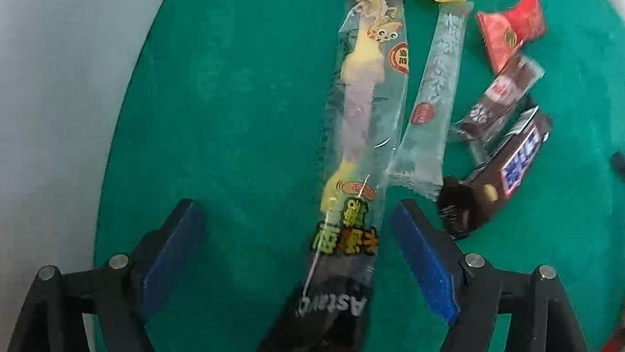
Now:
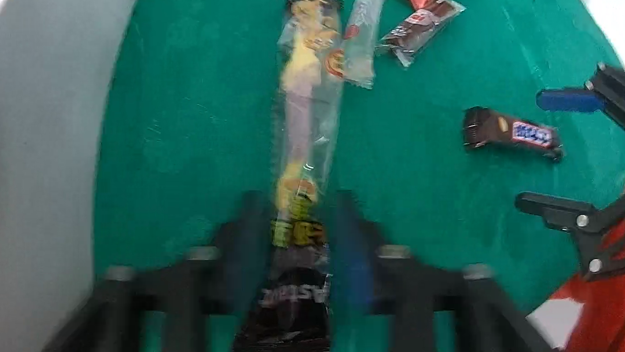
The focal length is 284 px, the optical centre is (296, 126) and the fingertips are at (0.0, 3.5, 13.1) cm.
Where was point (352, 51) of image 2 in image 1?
[423, 139]
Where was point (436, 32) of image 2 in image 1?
[515, 110]
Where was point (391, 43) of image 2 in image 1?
[468, 130]
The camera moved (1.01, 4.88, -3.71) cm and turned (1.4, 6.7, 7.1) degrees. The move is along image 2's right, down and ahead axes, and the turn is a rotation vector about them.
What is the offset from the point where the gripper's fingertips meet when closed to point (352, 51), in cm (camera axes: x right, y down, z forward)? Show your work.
In image 1: (423, 139)
Lens distortion: small
Corrected for the turn = (423, 139) rotated by (-1.4, -6.7, -7.1) degrees = (386, 132)
Disparity in y = 132 − 51 = 81 px
Pixels from centre = 132 − 126 = 6 px
Depth = (focal length × move down − pixels from centre × move ahead) ÷ disparity = (284 × 4.88 − 6 × (-3.71)) ÷ 81 = (1385.92 − (-22.26)) ÷ 81 = 1408.18 ÷ 81 = 17.4 cm
Right of the camera ≈ 3.6 cm
Down from the camera ≈ -4.8 cm
From the fingertips = (right, down, depth) − fingertips = (3.6, -4.8, 17.4) − (0.0, 3.5, 13.1) = (3.6, -8.3, 4.3) cm
Between the fingers? no
